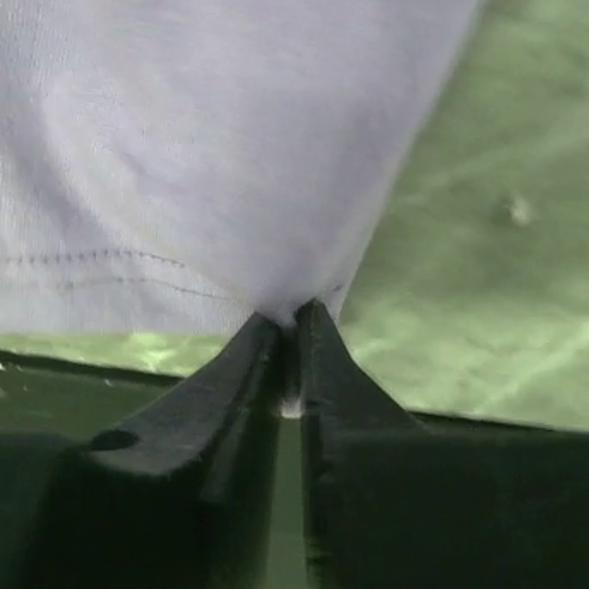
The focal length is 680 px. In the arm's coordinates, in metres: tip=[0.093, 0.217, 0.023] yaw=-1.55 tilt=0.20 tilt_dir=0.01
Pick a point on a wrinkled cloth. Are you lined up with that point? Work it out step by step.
Wrinkled cloth: at (95, 77)
Where the gripper would land: (293, 296)
Error right in the picture ≈ -0.034 m
Error up in the picture ≈ 0.056 m
Picture right, in the arm's axes = (cos(yaw), sin(yaw)) = (cos(-1.55), sin(-1.55)) = (0.021, -1.000)
Picture up, in the arm's axes = (-sin(yaw), cos(yaw)) = (1.000, 0.021)
Move = error right * picture right + error up * picture up = -0.034 * (0.021, -1.000) + 0.056 * (1.000, 0.021) = (0.055, 0.035) m
Goal = tip + move = (0.093, 0.217) + (0.055, 0.035) = (0.148, 0.252) m
Length of the move = sqrt(0.055^2 + 0.035^2) = 0.065 m
Lined up (within 0.02 m)? 0.065 >= 0.02, so no
